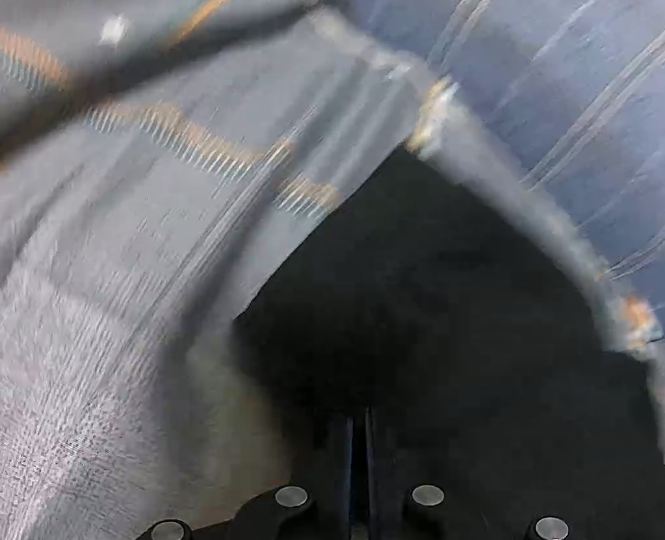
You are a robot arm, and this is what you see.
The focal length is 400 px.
farther one between the spot at pixel (x=79, y=114) and the grey patterned bedsheet at pixel (x=51, y=342): The spot at pixel (x=79, y=114)
farther one between the spot at pixel (x=199, y=188) and the spot at pixel (x=621, y=226): The spot at pixel (x=621, y=226)
farther one between the spot at pixel (x=610, y=334) and the spot at pixel (x=291, y=295): The spot at pixel (x=610, y=334)
depth to the spot at pixel (x=362, y=330): 7.1 inches
